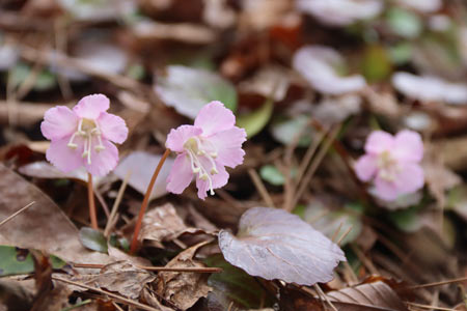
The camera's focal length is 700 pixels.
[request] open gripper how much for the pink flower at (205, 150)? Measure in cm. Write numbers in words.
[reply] Three centimetres
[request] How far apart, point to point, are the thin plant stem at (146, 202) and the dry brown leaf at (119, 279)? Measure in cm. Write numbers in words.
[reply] Three centimetres
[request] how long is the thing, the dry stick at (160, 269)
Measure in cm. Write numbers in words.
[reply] Five centimetres
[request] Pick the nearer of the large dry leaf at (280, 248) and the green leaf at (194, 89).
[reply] The large dry leaf
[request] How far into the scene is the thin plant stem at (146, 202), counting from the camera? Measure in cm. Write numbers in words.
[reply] Twenty-two centimetres
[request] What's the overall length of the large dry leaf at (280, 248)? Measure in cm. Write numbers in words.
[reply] Four centimetres
